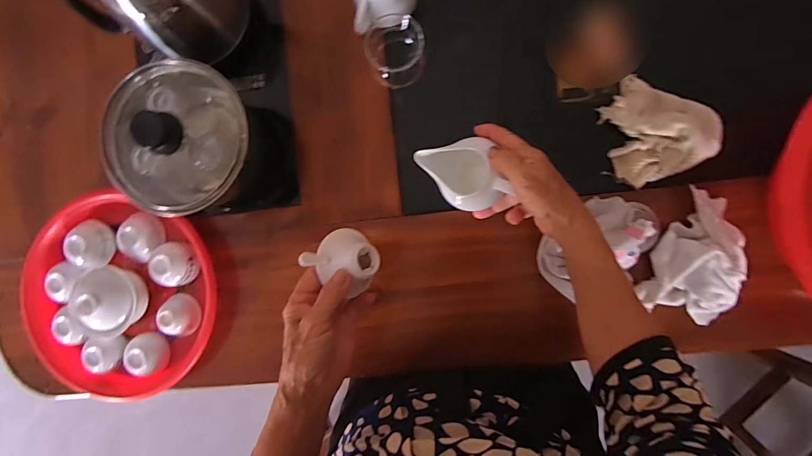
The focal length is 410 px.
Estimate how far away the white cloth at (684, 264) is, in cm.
43.2
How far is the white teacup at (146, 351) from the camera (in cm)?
51.9
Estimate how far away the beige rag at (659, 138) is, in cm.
44.7
